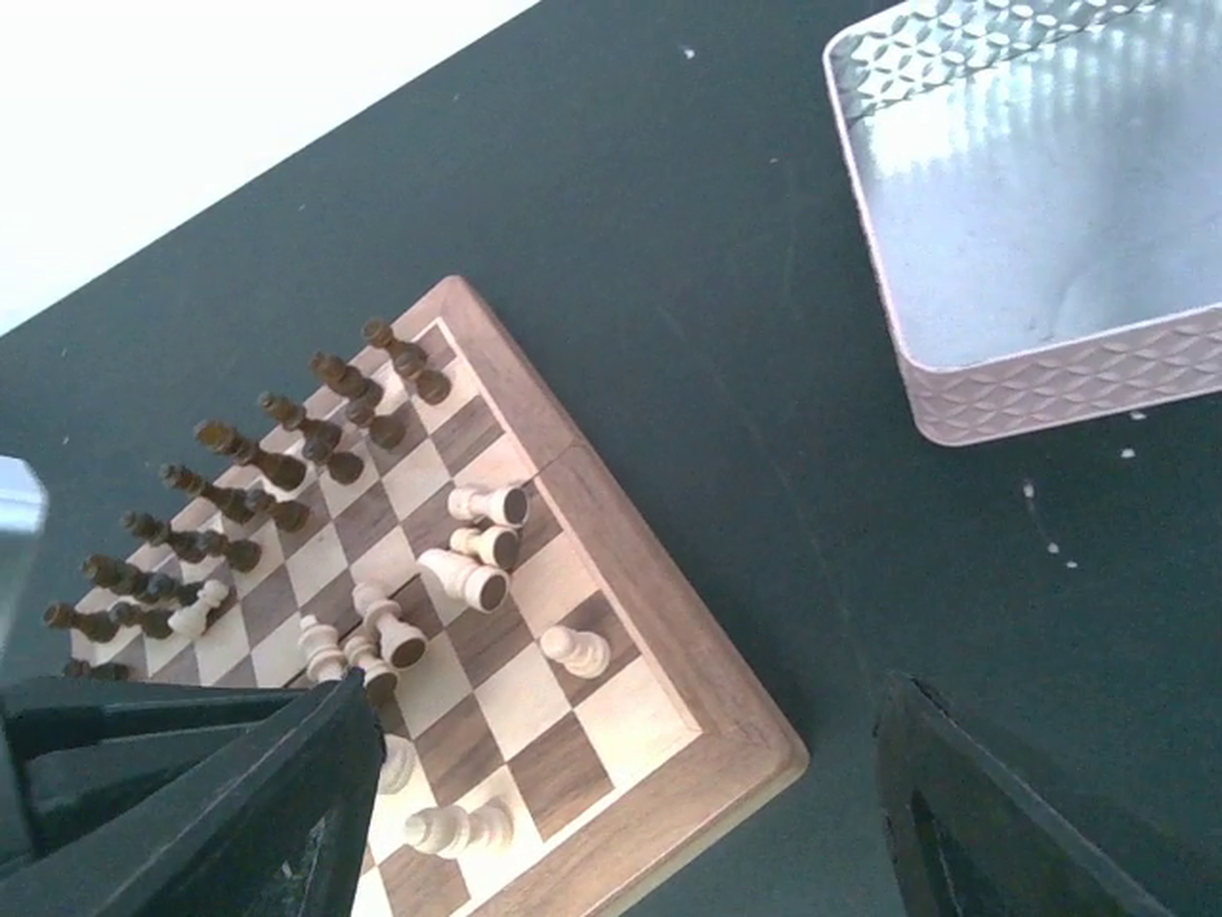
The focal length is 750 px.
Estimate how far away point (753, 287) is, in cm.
32.8
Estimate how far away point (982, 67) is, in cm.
31.4
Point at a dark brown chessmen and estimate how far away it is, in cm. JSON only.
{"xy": [218, 438], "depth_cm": 33.5}
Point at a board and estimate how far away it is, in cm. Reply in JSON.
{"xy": [625, 768], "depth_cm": 23.7}
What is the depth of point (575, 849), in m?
0.234
